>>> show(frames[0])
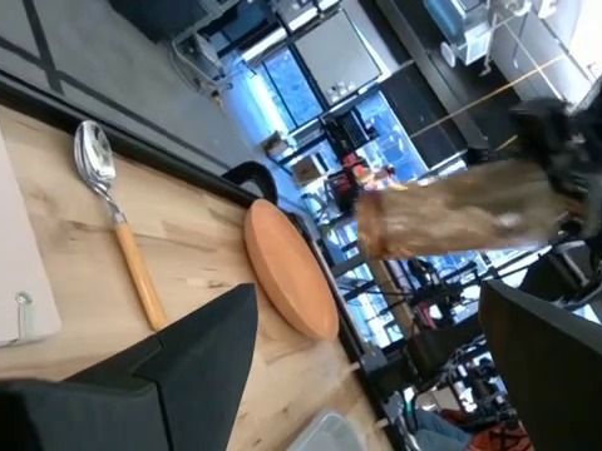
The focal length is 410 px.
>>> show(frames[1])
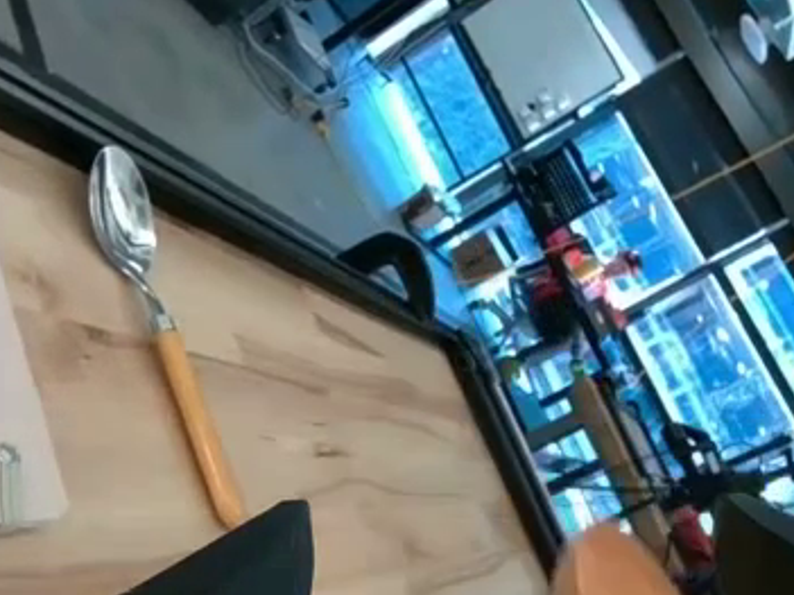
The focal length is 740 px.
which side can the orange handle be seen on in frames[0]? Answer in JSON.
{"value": "left"}
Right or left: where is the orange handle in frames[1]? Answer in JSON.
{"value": "left"}
